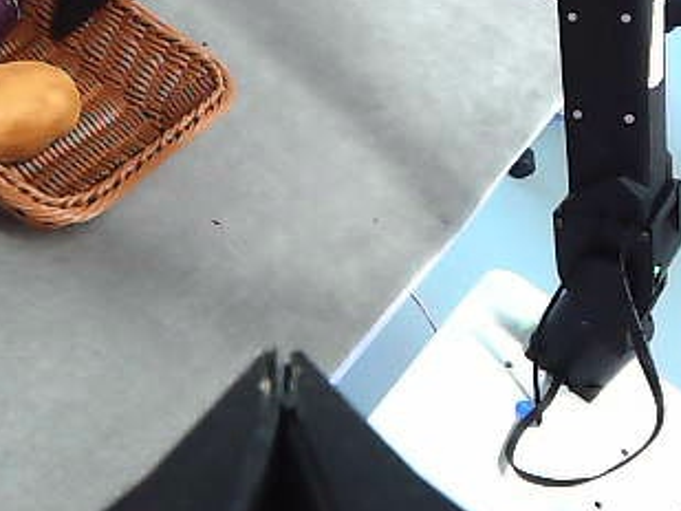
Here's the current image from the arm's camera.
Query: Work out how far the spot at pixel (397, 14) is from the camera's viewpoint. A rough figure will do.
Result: 89 cm
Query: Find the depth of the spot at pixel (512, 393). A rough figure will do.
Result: 68 cm
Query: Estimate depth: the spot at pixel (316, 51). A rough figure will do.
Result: 82 cm
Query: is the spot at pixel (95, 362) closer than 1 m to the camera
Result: yes
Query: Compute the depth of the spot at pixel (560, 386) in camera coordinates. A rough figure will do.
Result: 68 cm
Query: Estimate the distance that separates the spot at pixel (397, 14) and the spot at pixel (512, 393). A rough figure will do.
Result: 38 cm
